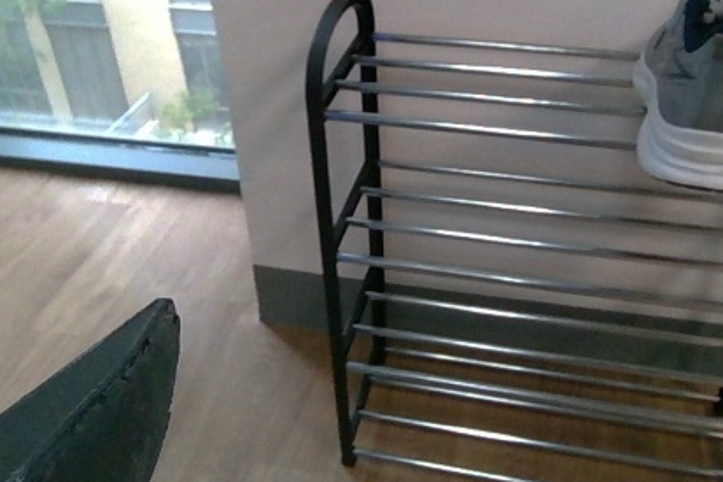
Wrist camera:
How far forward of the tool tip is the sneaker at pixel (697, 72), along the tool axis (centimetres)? The sneaker at pixel (697, 72) is 38.0 cm ahead.
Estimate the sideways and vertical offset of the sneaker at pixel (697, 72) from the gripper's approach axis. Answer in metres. It's 0.191 m to the right and 0.116 m down.
